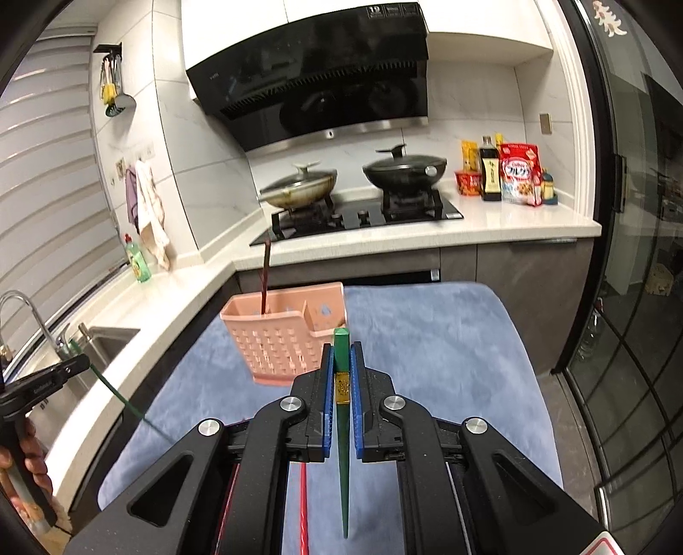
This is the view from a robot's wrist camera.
[request] What's the z-distance of the point at (124, 318) from the camera? Reply in plain English.
[reply] The camera's distance to the point at (124, 318) comes out to 64.2 cm.
[request] which is deeper the point at (333, 486) or the point at (457, 140)
Reply in plain English.
[reply] Comparing how far the point at (333, 486) and the point at (457, 140) are from the camera, the farther is the point at (457, 140).
[request] When you look at this photo, can you tell me which of the two, the point at (248, 192) or the point at (538, 213), is positioned farther away from the camera that took it? Reply in plain English.
[reply] Looking at the point at (248, 192) and the point at (538, 213), the one further back is the point at (248, 192).
[request] Where along the depth axis is the point at (395, 310), counting from the camera? Reply in plain English.
[reply] The camera's distance to the point at (395, 310) comes out to 54.7 cm.
[request] Depth to the point at (267, 223), please. Reply in plain English.
[reply] The camera's distance to the point at (267, 223) comes out to 120.4 cm.
[request] Let me check the distance from the point at (333, 486) to the point at (248, 192). Reply in plain English.
[reply] Going straight from the point at (333, 486) to the point at (248, 192) covers 130.8 cm.
[request] I'm wondering how far the point at (457, 140) is from the point at (267, 223). Reply in plain English.
[reply] A straight line from the point at (267, 223) to the point at (457, 140) would be 100.7 cm long.
